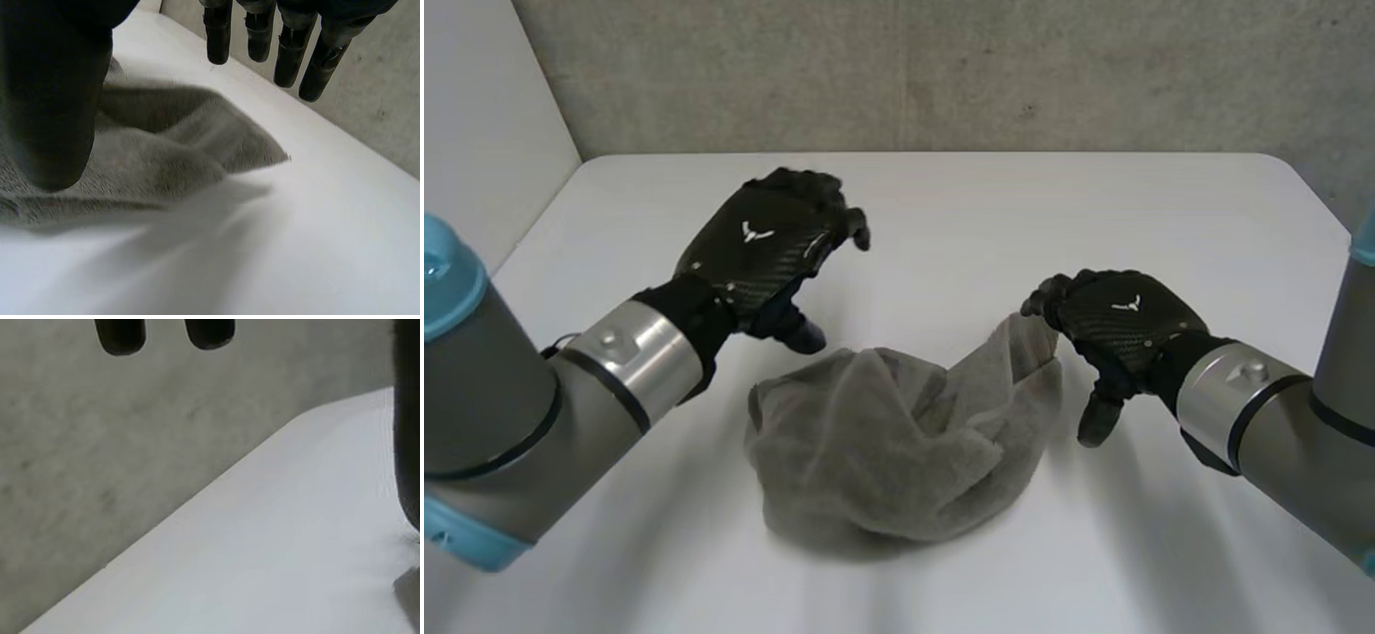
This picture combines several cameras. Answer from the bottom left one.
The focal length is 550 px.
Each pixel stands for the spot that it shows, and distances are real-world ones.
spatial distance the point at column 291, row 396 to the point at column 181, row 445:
277 mm
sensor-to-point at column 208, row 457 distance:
868 mm
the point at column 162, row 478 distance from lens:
805 mm
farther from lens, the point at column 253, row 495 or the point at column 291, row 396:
The point at column 291, row 396
